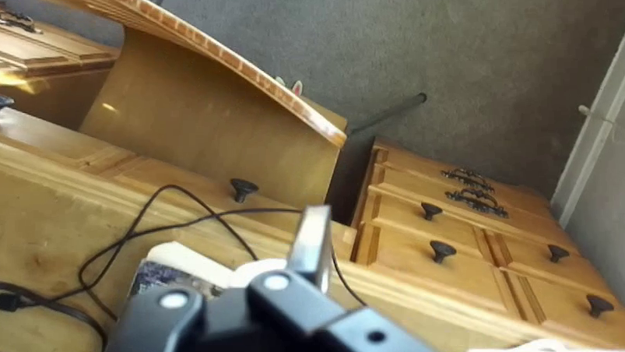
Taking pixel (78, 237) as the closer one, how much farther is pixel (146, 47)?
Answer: 11.4 inches more distance.
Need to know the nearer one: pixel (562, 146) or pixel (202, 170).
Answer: Pixel (202, 170).
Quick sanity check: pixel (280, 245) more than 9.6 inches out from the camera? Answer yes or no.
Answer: yes
